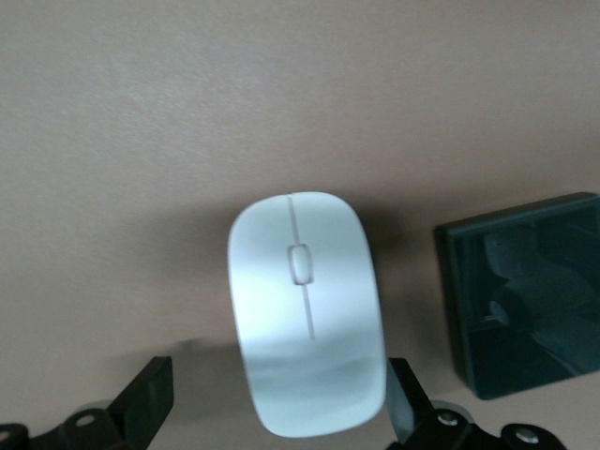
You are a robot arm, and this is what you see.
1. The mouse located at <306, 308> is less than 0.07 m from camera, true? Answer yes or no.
no
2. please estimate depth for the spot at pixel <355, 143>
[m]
It's roughly 0.158 m from the lens.
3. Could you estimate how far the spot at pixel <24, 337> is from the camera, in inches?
Depth: 6.3 in.
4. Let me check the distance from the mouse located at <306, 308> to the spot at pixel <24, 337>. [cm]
My estimate is 12.6 cm.
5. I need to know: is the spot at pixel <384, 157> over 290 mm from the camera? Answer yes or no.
no
